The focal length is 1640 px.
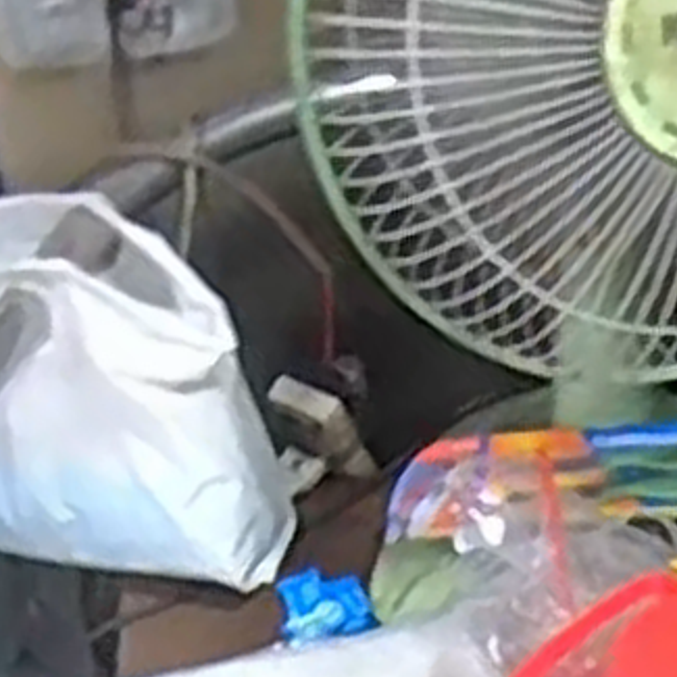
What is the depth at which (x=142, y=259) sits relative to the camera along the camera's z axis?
94.0cm

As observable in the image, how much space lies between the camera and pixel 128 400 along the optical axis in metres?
0.910

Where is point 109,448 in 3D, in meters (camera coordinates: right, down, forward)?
(-0.130, 0.063, 0.935)

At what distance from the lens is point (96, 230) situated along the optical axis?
93.4cm

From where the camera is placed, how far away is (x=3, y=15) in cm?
107.0

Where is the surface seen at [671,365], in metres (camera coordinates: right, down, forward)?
(0.167, 0.014, 0.823)

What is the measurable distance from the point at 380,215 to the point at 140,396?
0.214m

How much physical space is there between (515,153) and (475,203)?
0.029 meters

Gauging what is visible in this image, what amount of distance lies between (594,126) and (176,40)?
0.427 metres

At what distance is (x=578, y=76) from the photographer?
2.346ft

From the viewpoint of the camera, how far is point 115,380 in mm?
897

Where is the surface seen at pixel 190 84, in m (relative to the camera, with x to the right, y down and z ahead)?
(-0.098, -0.168, 1.112)

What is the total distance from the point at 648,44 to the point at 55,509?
0.467m

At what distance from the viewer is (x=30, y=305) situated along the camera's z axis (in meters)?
0.894

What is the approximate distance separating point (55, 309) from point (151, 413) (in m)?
0.077

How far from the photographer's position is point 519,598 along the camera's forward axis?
817 millimetres

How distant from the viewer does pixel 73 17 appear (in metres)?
1.078

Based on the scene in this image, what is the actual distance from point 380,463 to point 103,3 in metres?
0.351
